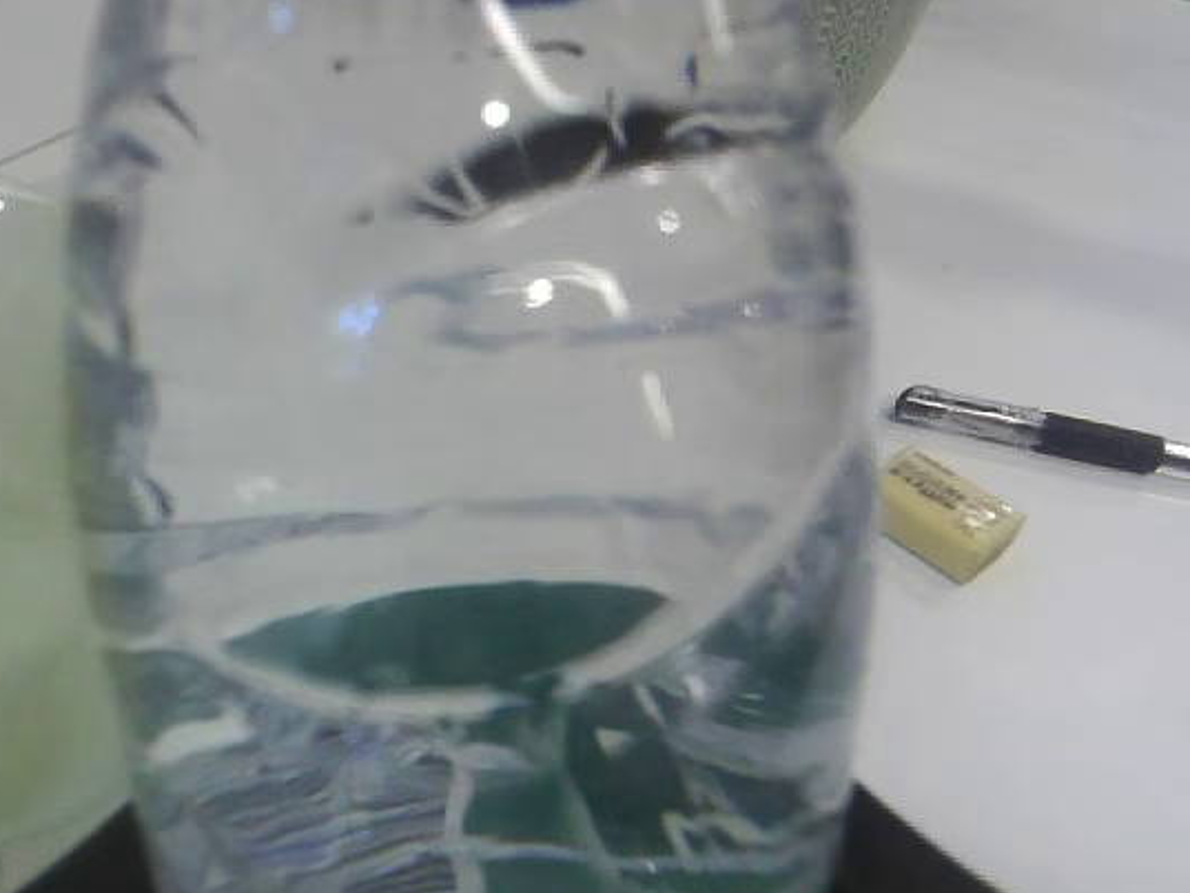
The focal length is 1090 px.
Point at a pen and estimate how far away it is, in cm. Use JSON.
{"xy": [1009, 424], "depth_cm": 30.5}
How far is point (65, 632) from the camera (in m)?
0.221
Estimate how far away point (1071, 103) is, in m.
0.497
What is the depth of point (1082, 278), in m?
0.376
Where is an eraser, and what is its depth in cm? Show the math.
Position in the image: (940, 517)
Edge pixels: (915, 554), (965, 478)
Size in pixels = √((965 - 915)² + (554 - 478)²) = 91 px
True size ≈ 2.3 cm
Depth = focal length × true size / size in pixels = 1090 × 2.3 / 91 = 27.5 cm
